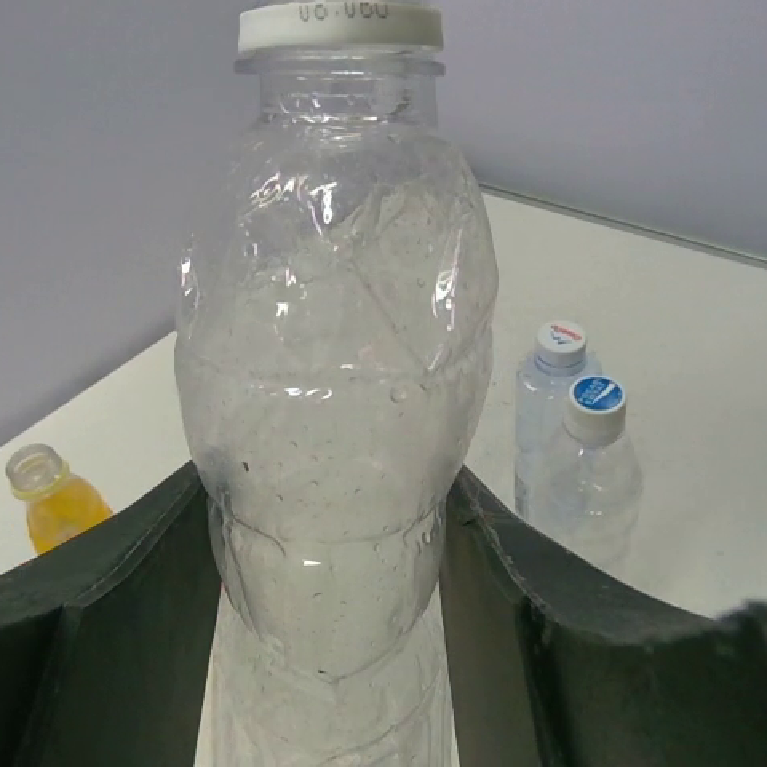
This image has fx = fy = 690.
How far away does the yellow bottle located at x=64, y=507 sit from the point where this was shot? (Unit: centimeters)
38.8cm, roughly.

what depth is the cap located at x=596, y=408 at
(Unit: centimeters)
Its depth is about 35.3cm.

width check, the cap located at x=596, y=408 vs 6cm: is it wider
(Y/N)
N

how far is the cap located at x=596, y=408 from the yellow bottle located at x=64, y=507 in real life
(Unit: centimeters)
I get 29.5cm.

